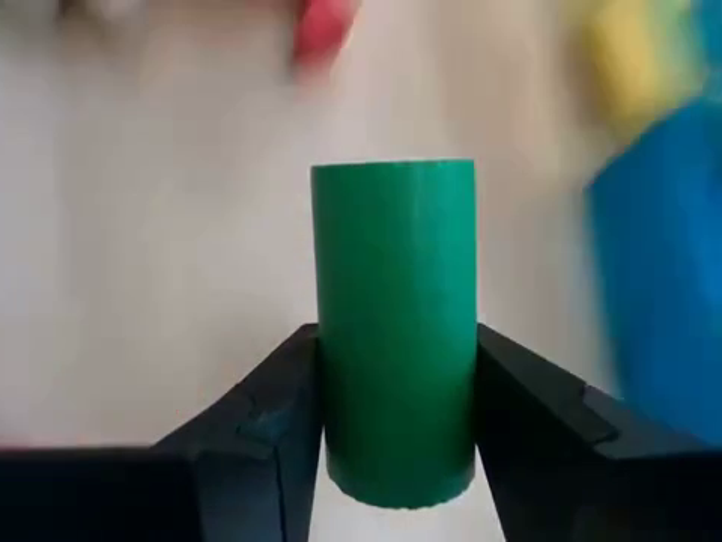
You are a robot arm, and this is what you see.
> If you stretched a string from point (146, 30) straight to the green cylinder near (396, 331), how long would it be?
(A) 22.0 centimeters
(B) 12.5 centimeters
A
> Point (220, 350) and point (572, 76): distance?
(A) 13.5 centimeters
(B) 46.7 centimeters
(C) 25.1 centimeters
C
> depth from camera for point (567, 306)
(A) 116.8 centimeters
(B) 25.8 centimeters
(C) 248.3 centimeters
(D) 54.9 centimeters
B
> Which lies at a shorter distance from the camera: the green cylinder near (396, 331) or point (572, 76)?
(A) the green cylinder near (396, 331)
(B) point (572, 76)
A
> How far is point (185, 219) away from point (567, 306)?
(A) 13.2 centimeters
(B) 8.9 centimeters
(C) 28.8 centimeters
(D) 19.5 centimeters
D
> how far away is point (146, 30) from the camera in this shot
(A) 22.7 centimeters
(B) 39.7 centimeters
A
> Compute the depth of point (220, 350) in camera coordinates.
(A) 20.8 centimeters
(B) 39.1 centimeters
A
